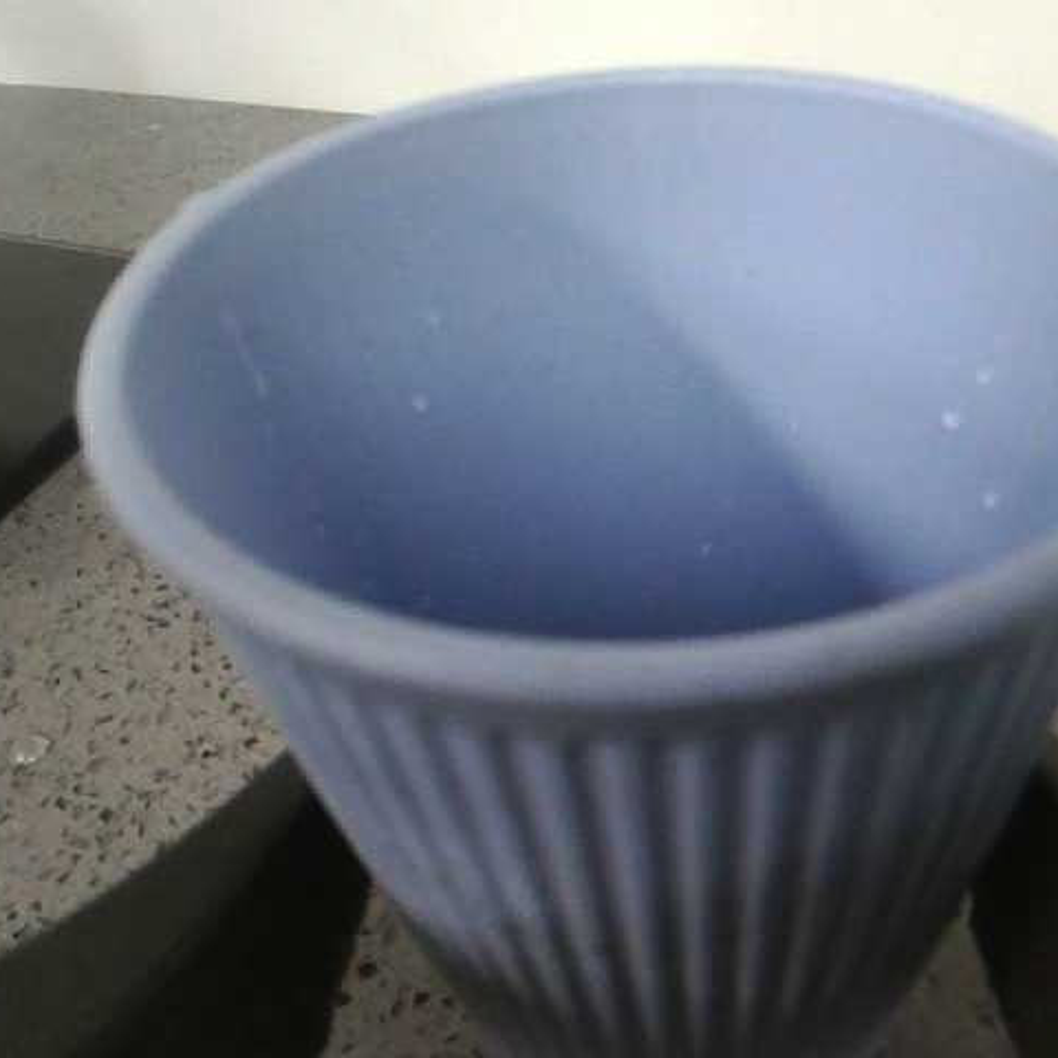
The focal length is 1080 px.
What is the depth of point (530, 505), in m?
0.123
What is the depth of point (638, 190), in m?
0.111
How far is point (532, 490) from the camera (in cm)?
12.2
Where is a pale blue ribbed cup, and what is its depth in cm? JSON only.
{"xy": [660, 463], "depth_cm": 12.5}
